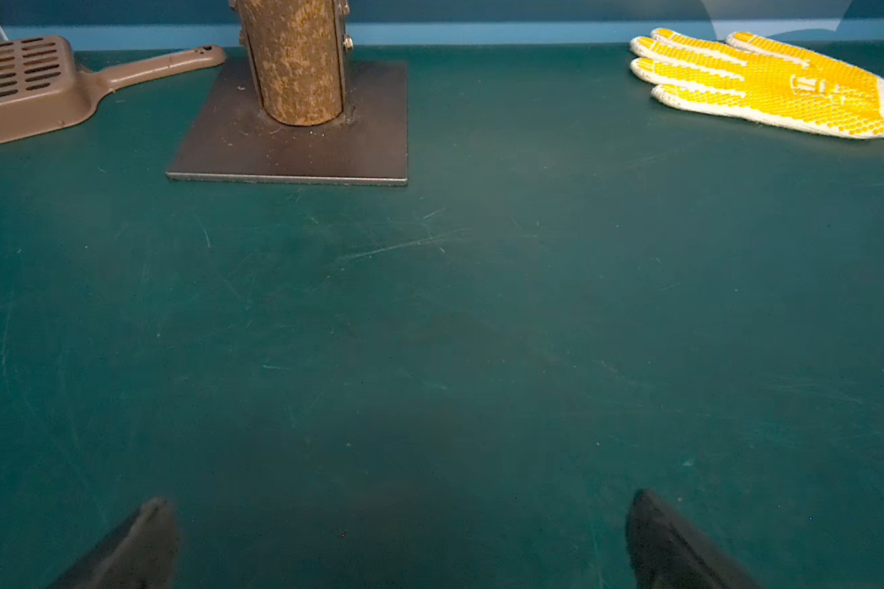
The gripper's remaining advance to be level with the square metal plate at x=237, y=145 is 21.4 cm.
